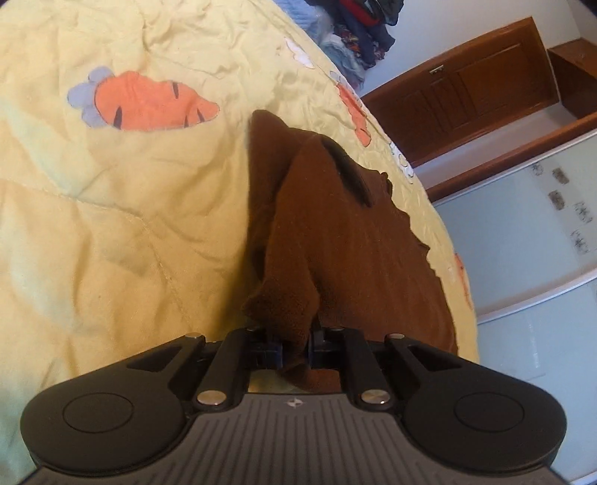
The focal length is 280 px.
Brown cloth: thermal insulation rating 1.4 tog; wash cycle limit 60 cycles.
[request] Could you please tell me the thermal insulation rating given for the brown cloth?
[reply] The brown cloth's thermal insulation rating is 1.4 tog.
[request] Which is nearer in depth, the brown wooden door at pixel x=466, y=90 or the pale cabinet at pixel x=522, y=243?
[reply] The pale cabinet
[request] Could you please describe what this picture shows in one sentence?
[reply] A black gripper is holding a piece of brown fabric on a yellow quilt decorated with carrots, with wooden and pale blue cabinet doors and a pile of clothes in the background.
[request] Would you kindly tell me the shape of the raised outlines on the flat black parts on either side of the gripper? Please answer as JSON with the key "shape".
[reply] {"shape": "round"}
